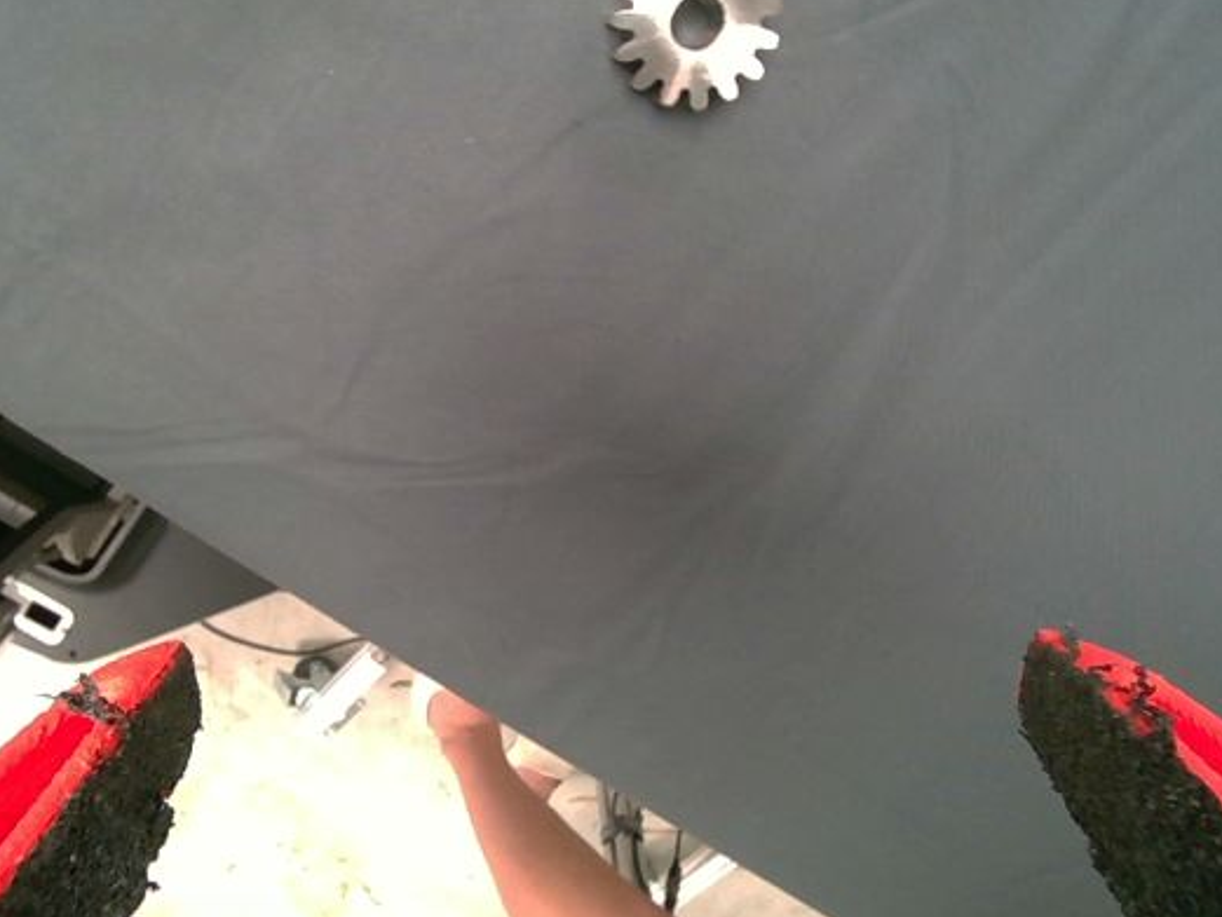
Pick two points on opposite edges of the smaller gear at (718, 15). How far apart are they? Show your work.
Actual size: about 4.8 cm
Opposite edges: (618, 29), (779, 7)
Apparent size = sqrt((779 - 618)^2 + (29 - 7)^2) = 162 px
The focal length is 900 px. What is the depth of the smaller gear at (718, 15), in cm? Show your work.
Distance from the camera = focal length * actual size / apparent size = 900 * 4.8 / 162 = 26.7 cm
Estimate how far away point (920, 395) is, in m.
0.339
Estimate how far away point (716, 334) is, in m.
0.328
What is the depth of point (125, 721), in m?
0.081
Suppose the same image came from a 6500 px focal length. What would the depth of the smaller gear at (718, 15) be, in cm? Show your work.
Distance from the camera = focal length * actual size / apparent size = 6500 * 4.8 / 162 = 192.6 cm
